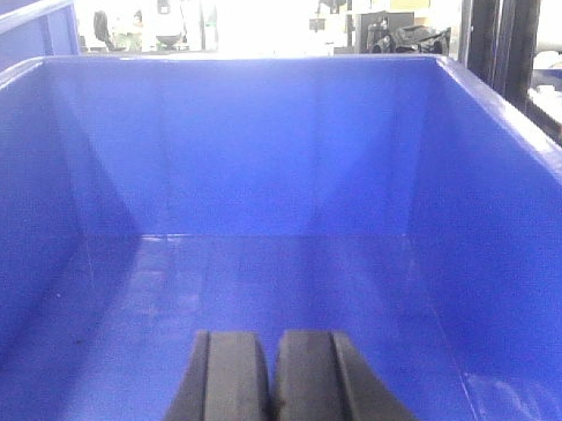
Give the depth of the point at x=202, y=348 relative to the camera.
10.4 cm
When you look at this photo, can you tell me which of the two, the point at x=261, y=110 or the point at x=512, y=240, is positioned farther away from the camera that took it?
The point at x=261, y=110
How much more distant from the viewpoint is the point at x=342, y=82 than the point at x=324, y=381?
39.1 cm
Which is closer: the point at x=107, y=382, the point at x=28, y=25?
The point at x=107, y=382
